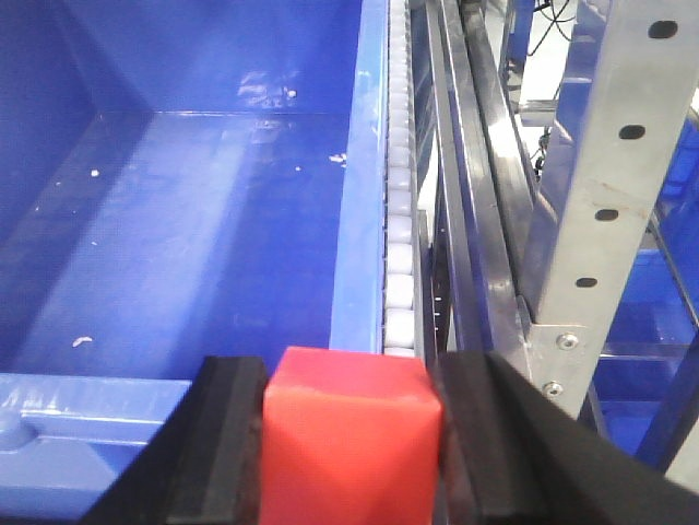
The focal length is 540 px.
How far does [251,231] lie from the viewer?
0.488m

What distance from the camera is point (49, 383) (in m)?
0.191

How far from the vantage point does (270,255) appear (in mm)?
466

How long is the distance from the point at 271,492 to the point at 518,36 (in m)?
0.994

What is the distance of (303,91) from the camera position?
0.606 meters

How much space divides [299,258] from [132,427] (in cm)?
28.6

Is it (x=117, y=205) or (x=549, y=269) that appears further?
(x=117, y=205)

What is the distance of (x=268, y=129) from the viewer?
0.601 m

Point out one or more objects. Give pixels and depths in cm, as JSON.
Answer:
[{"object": "white roller track", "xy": [401, 219], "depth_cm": 51.1}, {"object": "red block", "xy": [352, 439], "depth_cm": 9.7}, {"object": "blue bin", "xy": [209, 230], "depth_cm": 49.1}]

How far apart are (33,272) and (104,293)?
7.1 centimetres

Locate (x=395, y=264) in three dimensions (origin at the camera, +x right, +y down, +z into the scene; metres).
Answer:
(0.041, 0.016, 0.467)

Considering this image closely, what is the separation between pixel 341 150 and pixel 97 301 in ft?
0.912

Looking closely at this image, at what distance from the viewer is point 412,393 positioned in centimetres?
9.9

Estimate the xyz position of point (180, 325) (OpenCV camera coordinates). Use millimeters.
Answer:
(-130, 62, 416)

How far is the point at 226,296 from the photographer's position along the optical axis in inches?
17.14

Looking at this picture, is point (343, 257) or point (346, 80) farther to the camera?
point (346, 80)

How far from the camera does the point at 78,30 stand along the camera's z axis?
0.568m

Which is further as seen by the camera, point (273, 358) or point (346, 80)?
point (346, 80)
